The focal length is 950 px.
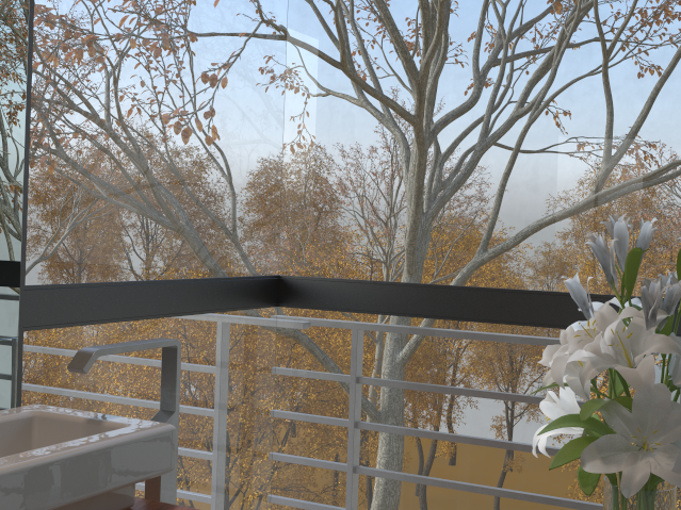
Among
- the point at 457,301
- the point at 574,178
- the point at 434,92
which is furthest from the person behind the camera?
the point at 434,92

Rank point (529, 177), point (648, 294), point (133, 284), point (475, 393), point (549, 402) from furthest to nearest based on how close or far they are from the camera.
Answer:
point (475, 393) > point (529, 177) > point (133, 284) > point (549, 402) > point (648, 294)

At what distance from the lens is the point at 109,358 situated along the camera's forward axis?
286 inches

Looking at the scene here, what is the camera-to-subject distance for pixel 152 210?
14.8m

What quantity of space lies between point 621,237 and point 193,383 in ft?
118

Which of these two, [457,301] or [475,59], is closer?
[457,301]

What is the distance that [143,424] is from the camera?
68.1 inches

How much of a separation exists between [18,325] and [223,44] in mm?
3487

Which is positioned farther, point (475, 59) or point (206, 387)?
point (206, 387)

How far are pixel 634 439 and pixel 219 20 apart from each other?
3.94m

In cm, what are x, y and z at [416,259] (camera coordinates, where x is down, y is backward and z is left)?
(7, -1561, -126)

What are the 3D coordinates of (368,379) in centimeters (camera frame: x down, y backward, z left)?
(95, -719, -21)

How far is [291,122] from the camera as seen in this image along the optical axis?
5501 millimetres

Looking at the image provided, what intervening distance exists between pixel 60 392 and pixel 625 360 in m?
5.84

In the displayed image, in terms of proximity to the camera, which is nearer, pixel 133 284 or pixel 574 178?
pixel 133 284

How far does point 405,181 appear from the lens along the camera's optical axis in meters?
16.1

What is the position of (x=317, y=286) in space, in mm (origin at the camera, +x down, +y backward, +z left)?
(92, -2736, 67)

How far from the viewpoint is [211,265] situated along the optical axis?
49.1 ft

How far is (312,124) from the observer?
212 inches

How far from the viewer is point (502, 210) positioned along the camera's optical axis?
15.7 feet

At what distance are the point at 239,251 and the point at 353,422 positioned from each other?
7715 mm

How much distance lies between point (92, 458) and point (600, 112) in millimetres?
3561

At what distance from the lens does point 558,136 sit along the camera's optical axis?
4.48 meters
